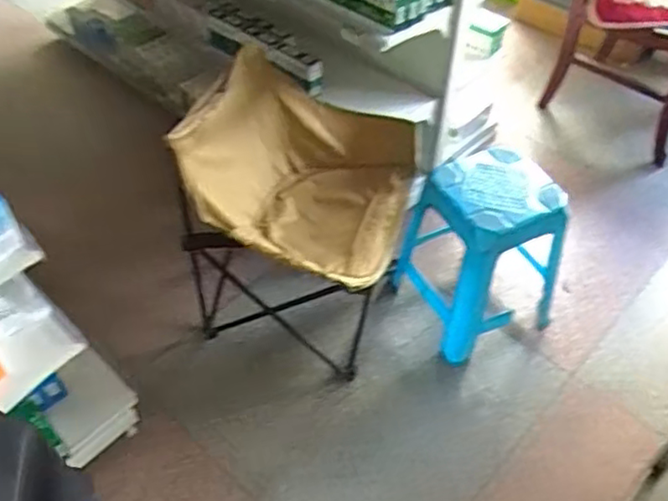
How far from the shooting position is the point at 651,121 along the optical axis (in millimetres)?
2275

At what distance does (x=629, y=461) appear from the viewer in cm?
147.2

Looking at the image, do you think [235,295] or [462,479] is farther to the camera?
[235,295]

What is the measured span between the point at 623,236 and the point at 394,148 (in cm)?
83.4

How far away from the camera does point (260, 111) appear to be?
64.06 inches

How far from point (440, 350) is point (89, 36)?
5.406ft

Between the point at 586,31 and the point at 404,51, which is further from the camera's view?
the point at 586,31

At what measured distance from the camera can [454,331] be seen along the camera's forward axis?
1.599 metres

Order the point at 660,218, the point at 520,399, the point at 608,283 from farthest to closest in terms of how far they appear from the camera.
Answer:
the point at 660,218 → the point at 608,283 → the point at 520,399

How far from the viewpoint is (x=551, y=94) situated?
242.0 cm

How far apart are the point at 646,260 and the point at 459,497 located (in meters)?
0.949

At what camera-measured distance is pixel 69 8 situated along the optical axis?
2270 millimetres

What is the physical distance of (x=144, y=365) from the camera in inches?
65.42

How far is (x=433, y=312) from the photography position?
174.2cm

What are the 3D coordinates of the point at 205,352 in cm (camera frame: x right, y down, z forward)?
(-32.7, 25.9, 166.2)

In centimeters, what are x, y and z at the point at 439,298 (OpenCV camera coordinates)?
(27.1, 12.4, 171.2)

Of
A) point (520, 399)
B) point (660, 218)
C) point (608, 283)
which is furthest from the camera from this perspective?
point (660, 218)

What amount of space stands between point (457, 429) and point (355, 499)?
293 millimetres

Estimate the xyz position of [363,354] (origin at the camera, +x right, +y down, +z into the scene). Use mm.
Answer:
(74, 265, 1676)

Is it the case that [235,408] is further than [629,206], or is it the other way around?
[629,206]

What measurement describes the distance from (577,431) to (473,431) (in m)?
0.237

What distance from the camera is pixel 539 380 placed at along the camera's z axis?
5.332ft

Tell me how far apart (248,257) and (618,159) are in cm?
138.1
